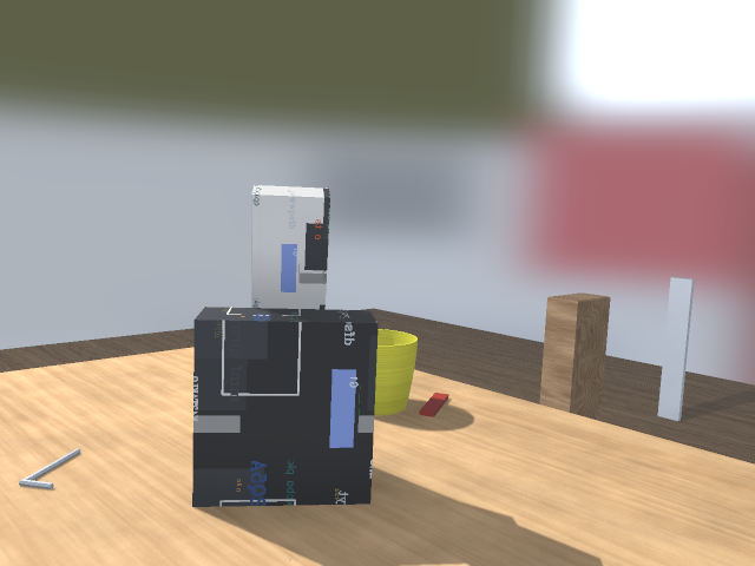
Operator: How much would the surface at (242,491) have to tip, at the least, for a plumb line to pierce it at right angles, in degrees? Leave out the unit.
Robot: 90
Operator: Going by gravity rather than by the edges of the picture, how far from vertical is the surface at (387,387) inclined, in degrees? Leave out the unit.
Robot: 8
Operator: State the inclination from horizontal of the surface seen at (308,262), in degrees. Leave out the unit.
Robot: 75
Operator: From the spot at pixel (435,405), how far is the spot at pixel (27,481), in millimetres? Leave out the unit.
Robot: 323
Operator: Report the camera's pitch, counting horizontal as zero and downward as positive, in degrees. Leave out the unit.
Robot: 7
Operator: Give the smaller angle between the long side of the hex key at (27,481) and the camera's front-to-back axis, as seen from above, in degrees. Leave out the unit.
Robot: 10
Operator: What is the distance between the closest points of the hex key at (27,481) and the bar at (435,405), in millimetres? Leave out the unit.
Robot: 265
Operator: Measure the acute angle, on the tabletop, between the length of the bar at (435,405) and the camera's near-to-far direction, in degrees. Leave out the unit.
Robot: 17
